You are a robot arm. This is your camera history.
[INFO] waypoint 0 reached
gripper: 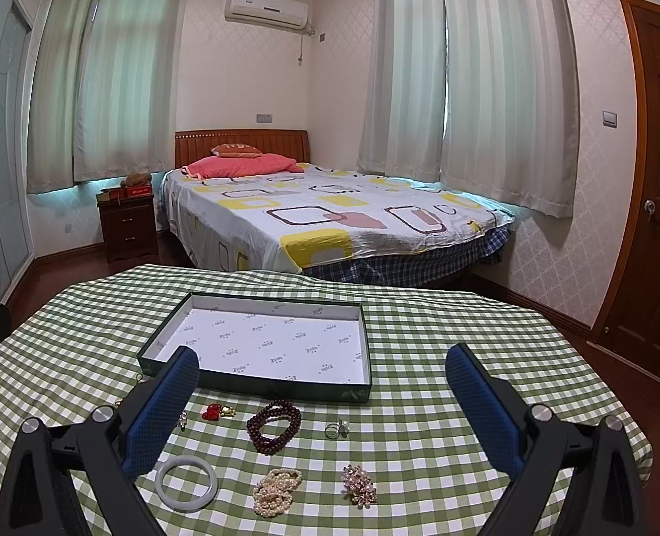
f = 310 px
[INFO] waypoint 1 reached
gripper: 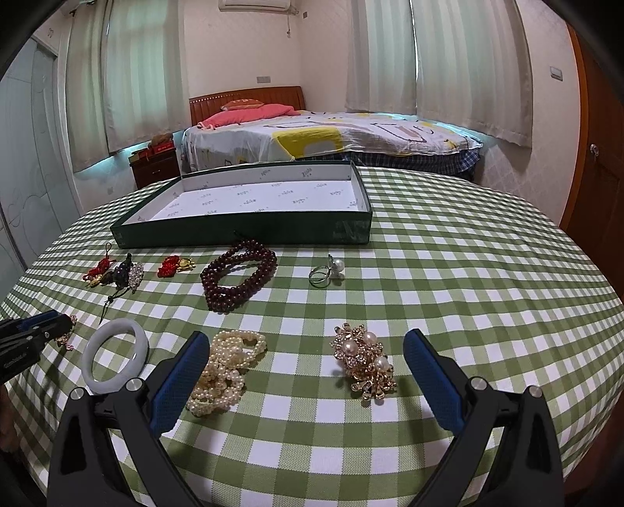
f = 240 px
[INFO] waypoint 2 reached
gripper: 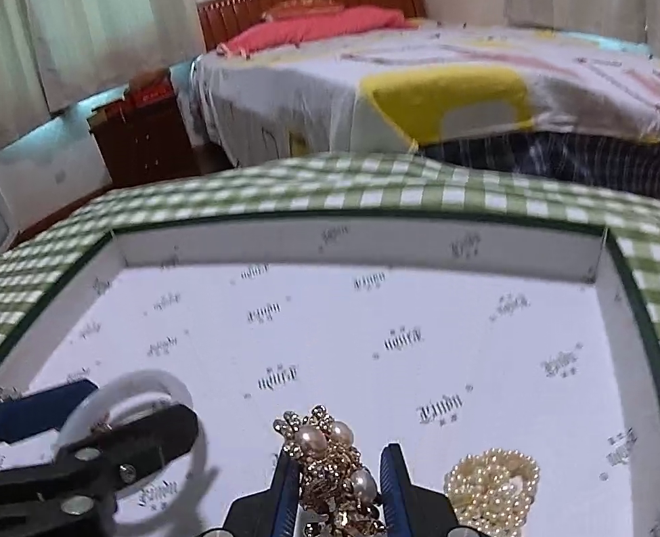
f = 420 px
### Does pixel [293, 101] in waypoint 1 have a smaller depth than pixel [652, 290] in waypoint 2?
no

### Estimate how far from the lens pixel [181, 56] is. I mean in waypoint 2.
~1.981 metres

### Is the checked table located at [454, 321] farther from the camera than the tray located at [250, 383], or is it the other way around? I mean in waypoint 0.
the checked table

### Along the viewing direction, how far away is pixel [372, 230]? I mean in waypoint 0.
~0.928 metres

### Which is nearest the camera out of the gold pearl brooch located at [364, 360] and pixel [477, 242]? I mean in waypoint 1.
the gold pearl brooch located at [364, 360]

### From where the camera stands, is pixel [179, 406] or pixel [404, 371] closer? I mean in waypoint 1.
pixel [179, 406]

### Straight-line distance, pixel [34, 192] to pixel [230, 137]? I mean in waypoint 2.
~1.624 metres

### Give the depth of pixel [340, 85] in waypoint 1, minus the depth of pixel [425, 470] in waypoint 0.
1.634 metres

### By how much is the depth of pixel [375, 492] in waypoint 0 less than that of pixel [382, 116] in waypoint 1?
1.303 metres

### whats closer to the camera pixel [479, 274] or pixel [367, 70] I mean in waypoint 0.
pixel [479, 274]

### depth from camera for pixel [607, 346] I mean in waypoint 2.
~0.159 metres

